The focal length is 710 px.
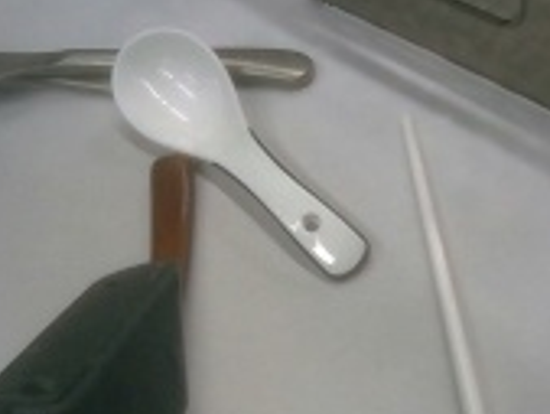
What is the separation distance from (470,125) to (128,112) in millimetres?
131

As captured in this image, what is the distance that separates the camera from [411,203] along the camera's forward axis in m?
0.24

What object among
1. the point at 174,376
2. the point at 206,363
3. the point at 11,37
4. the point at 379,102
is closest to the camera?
the point at 174,376

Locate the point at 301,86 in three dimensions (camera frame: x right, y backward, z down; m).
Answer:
(0.012, -0.288, -0.048)

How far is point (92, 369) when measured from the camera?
7.3cm

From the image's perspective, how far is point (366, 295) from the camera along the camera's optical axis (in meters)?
0.22

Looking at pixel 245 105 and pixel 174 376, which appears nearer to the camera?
pixel 174 376

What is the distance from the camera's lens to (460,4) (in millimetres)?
248

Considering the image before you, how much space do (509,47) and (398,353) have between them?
11.3 cm

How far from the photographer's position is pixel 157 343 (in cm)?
8.9

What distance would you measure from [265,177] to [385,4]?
0.293 feet

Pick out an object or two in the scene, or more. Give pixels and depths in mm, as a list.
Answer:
- white ceramic spoon (206, 128): 271 mm
- wooden spoon (174, 210): 257 mm
- metal fork (40, 60): 317 mm

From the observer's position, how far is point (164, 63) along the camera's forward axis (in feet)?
0.95

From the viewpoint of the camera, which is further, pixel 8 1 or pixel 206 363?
pixel 8 1

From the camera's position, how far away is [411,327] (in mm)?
214

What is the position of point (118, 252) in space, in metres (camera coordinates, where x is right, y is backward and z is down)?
(-0.055, -0.261, 0.017)

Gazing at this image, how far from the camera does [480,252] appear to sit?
0.731 feet

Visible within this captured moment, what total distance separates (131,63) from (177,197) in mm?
64
